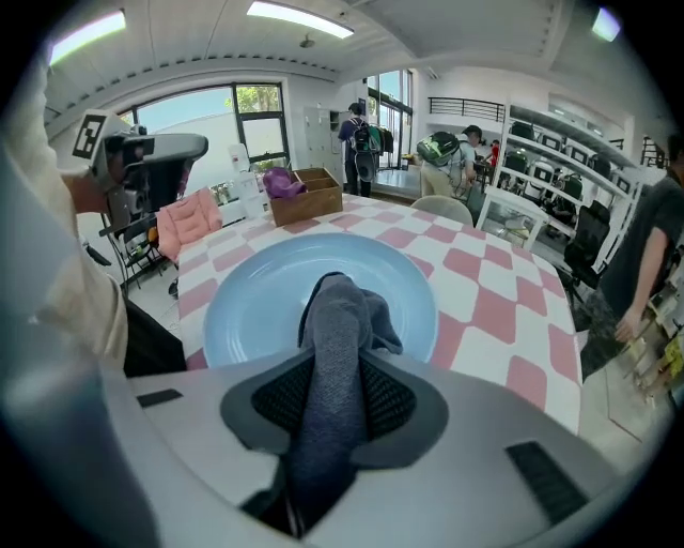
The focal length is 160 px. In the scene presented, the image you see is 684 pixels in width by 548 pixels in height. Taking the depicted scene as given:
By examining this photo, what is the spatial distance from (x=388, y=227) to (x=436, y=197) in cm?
48.0

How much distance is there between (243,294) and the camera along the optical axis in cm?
19.4

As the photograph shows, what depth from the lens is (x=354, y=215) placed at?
42.4 centimetres

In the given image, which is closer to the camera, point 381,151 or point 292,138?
point 292,138

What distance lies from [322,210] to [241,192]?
270.6 cm

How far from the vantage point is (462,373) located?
4.61 inches

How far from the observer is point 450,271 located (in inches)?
9.07

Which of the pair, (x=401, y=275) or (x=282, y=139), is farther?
(x=282, y=139)

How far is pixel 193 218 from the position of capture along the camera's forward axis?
4.337ft

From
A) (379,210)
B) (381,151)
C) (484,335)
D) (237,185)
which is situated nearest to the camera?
(484,335)

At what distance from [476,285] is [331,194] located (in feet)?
1.25

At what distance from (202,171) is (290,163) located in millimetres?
1780

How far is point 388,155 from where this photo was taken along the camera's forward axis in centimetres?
478.8

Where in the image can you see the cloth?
(332, 322)

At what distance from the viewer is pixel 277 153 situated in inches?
110.53

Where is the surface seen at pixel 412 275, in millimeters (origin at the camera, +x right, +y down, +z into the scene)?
(89, 7, 188)

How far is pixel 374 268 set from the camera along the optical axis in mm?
227

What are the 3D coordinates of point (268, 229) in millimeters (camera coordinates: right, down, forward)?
(-182, -104, 388)
